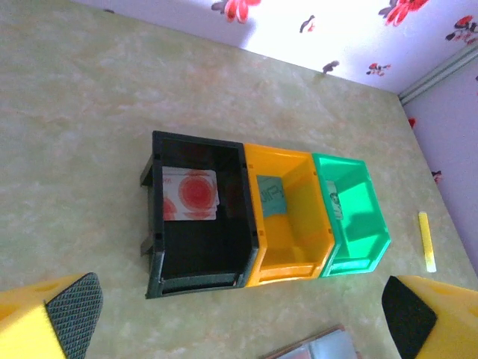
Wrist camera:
**Question:** How far in front of the end effector tip, along its axis, is the red blotch @ (188, 194), in cm? Leave out the unit.
**Answer:** 26.9

**Question:** Quick one: lateral offset from the jaws to the red blotch @ (188, 194), in cm?
**Answer:** left 7.5

